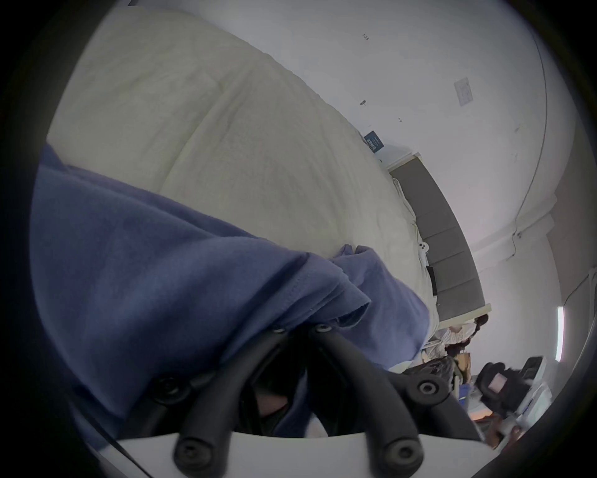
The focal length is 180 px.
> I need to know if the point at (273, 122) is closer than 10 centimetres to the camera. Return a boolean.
False
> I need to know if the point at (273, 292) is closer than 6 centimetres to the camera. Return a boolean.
False
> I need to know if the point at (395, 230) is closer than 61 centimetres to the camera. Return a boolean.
True
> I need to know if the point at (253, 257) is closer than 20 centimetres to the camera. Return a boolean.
True
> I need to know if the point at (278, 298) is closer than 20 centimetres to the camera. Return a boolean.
True
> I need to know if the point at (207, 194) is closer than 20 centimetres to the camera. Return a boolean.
True
